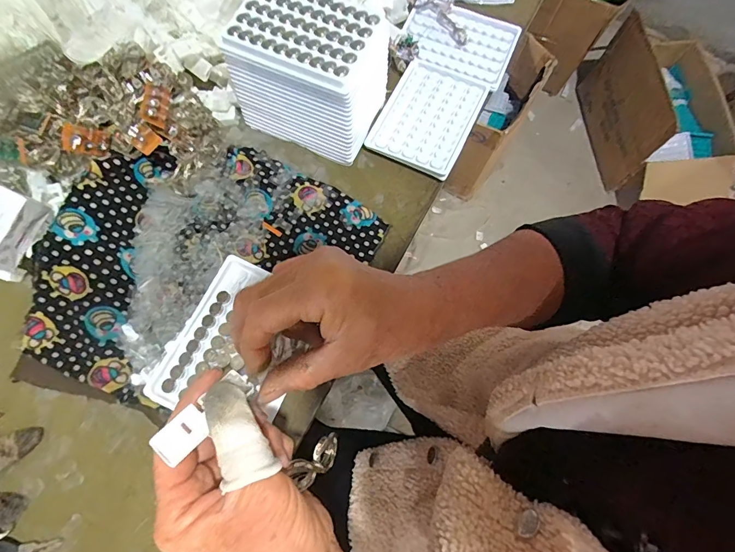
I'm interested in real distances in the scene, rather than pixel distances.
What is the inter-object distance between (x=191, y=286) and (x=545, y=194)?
3.694ft

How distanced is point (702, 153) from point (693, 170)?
0.533ft

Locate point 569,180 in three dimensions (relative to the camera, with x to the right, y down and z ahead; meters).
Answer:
(0.620, -0.292, 1.224)

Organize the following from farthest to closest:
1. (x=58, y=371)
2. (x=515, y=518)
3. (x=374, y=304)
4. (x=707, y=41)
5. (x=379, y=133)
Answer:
(x=707, y=41), (x=379, y=133), (x=58, y=371), (x=515, y=518), (x=374, y=304)

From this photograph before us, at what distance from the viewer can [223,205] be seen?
0.40 m

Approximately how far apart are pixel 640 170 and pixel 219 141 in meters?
1.14

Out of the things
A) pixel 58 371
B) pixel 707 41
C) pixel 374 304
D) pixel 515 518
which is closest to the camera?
pixel 374 304

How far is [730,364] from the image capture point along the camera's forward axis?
0.17m

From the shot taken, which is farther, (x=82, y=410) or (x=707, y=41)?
(x=707, y=41)

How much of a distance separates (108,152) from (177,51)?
128 mm

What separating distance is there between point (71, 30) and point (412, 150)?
37.4 cm

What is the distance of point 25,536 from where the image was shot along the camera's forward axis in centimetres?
31.7

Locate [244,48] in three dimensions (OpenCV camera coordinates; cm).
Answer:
(-10.8, -19.9, 35.0)

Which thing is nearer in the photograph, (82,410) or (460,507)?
(460,507)

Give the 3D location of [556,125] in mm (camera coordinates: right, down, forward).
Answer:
(609, -485, 1288)

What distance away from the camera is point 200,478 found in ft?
0.71

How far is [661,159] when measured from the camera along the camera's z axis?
40.93 inches

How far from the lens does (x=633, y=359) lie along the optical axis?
20.1 centimetres

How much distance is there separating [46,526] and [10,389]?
0.12 metres

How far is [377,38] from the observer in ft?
1.18

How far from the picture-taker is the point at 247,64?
364 mm

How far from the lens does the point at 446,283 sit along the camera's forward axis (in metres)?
0.26
